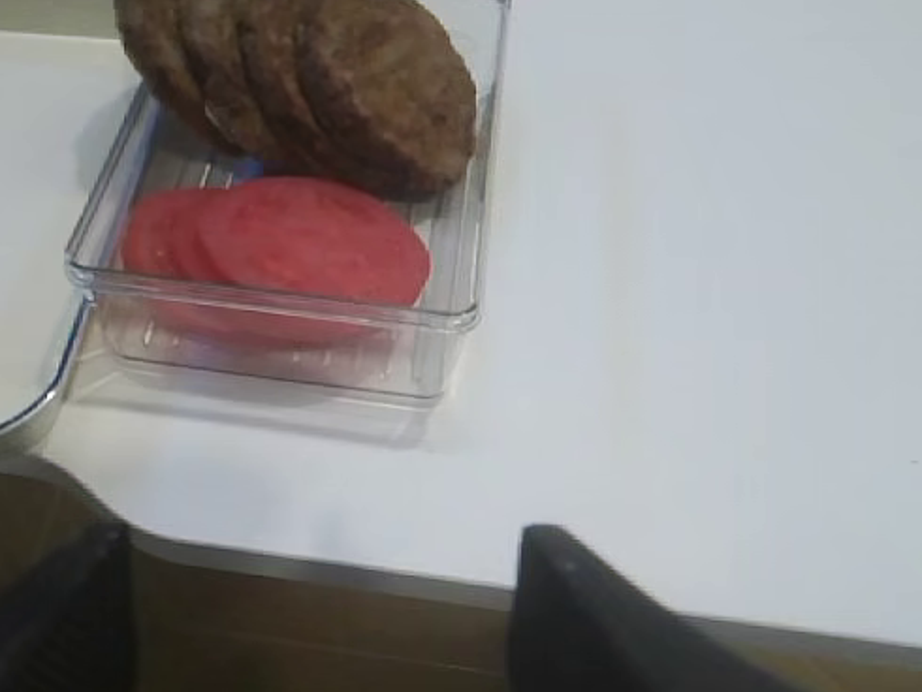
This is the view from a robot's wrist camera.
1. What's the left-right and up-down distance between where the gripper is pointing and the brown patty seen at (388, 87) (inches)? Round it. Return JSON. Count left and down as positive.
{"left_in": -1, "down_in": -2}
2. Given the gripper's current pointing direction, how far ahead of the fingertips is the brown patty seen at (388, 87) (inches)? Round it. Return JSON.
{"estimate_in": 11}
